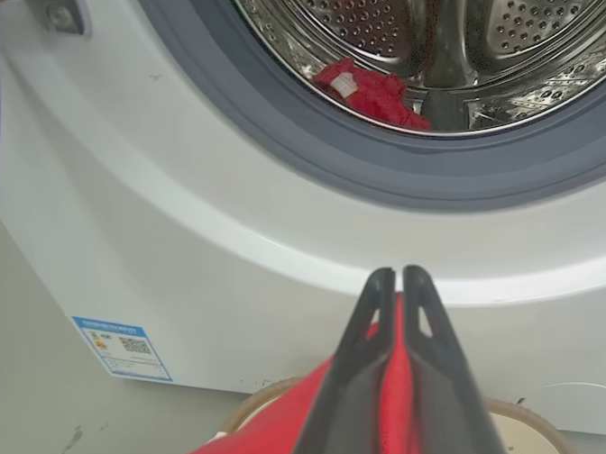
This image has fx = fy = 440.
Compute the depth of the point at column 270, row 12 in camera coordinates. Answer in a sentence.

The estimated depth of the point at column 270, row 12 from the camera is 0.595 m.

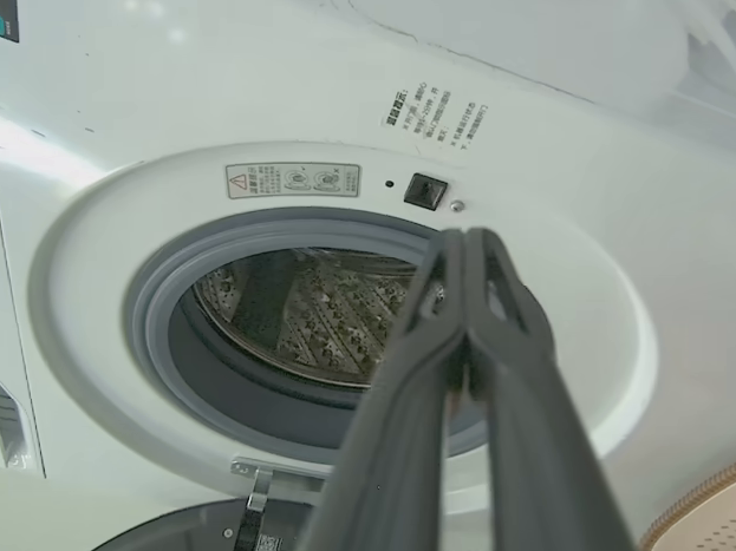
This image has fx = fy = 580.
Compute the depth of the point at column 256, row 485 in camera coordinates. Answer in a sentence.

The estimated depth of the point at column 256, row 485 from the camera is 0.631 m.

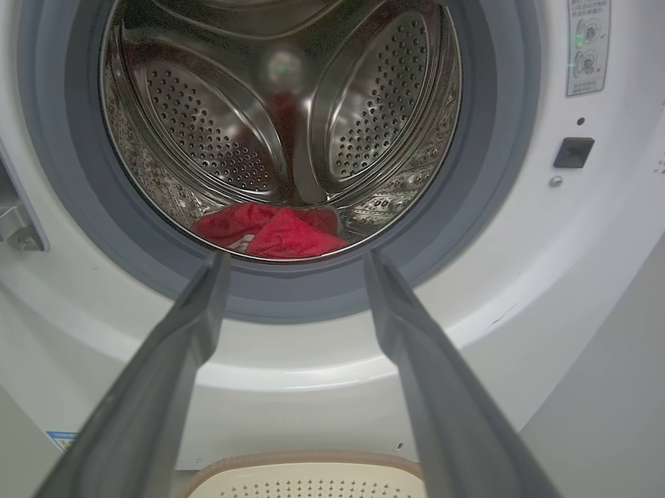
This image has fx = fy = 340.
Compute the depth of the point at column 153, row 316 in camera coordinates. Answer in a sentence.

The estimated depth of the point at column 153, row 316 from the camera is 0.303 m.

